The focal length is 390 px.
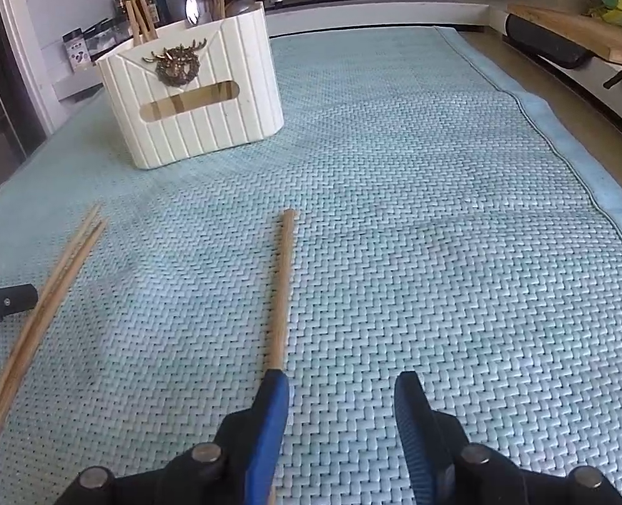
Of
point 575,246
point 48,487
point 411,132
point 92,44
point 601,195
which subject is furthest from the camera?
point 92,44

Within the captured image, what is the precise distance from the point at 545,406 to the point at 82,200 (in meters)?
0.419

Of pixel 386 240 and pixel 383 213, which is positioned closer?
pixel 386 240

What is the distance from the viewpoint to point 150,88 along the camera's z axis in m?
0.301

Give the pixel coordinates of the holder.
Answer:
(196, 97)

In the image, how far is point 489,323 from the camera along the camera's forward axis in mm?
175

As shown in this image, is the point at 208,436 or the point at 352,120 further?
the point at 352,120

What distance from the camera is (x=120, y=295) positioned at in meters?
0.229

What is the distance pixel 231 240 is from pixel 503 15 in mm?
653

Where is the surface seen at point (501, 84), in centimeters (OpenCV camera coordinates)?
(23.1, -21.4, 40.2)

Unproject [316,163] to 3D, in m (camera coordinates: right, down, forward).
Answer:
(0.004, -0.071, 0.298)

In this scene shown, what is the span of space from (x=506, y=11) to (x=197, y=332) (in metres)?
0.711

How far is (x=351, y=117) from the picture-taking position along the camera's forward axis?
1.195ft

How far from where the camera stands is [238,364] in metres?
0.182

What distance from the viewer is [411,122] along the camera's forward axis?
0.344 meters

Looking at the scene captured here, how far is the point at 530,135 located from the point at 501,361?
248 millimetres

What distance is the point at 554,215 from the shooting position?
0.737 feet

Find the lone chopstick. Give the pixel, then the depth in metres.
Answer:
[281,284], 0.216 metres

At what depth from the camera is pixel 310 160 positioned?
302 millimetres
